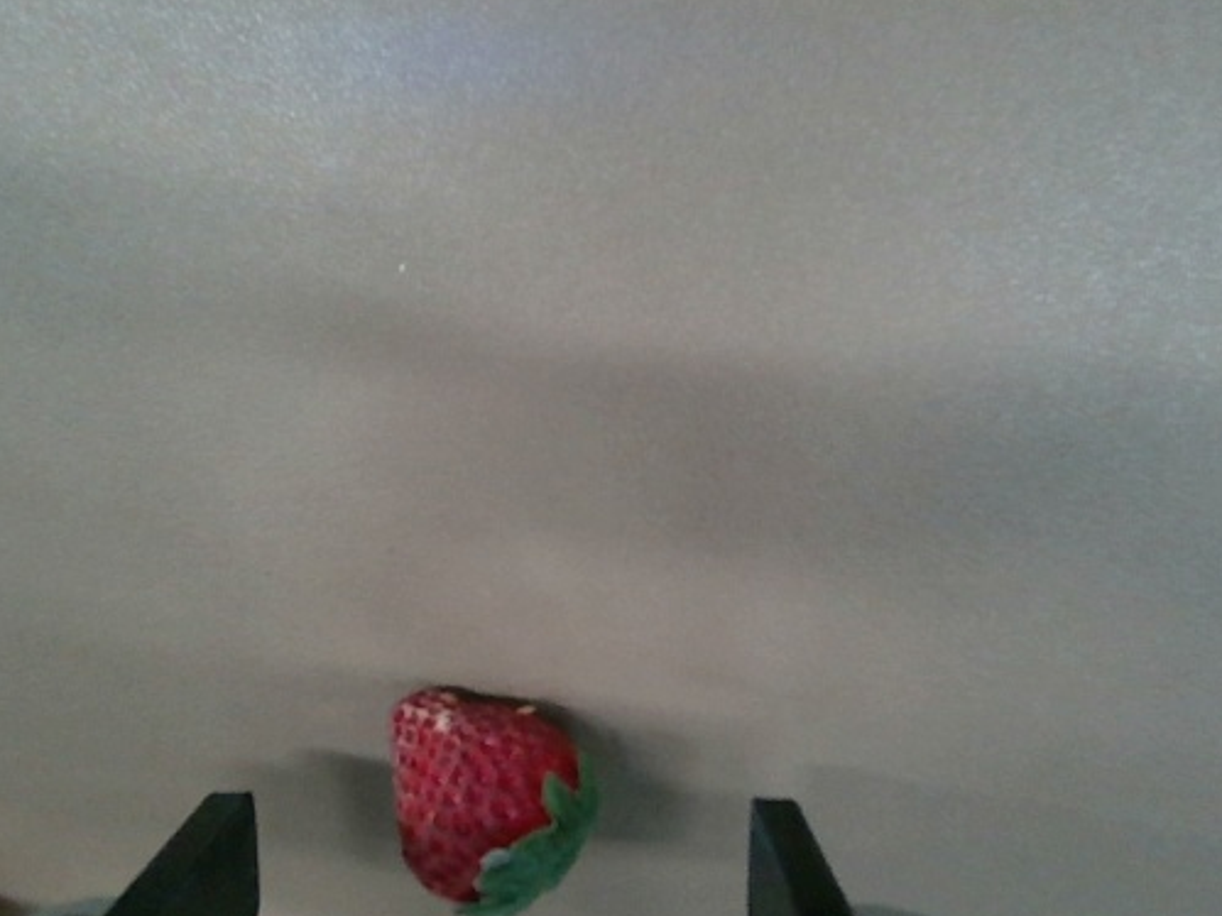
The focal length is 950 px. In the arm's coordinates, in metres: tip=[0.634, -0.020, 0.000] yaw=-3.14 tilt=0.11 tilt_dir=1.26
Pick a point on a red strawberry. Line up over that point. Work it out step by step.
Red strawberry: pixel (495, 787)
Spot straight below the gripper: (511, 828)
Gap right in the picture ≈ -0.001 m
Gap up in the picture ≈ 0.016 m
Picture right, in the arm's axes = (cos(yaw), sin(yaw)) = (cos(-3.14), sin(-3.14)) = (-1.000, -0.002)
Picture up, in the arm's axes = (-sin(yaw), cos(yaw)) = (0.002, -1.000)
Move = gap right × picture right + gap up × picture up = -0.001 × (-1.000, -0.002) + 0.016 × (0.002, -1.000) = (0.001, -0.016) m
Target = tip + move = (0.634, -0.020) + (0.001, -0.016) = (0.635, -0.036) m
Distance to move = √(0.001² + (-0.016)²) = 0.016 m
Already lined up (within 0.02 m)? 0.016 < 0.02, so yes
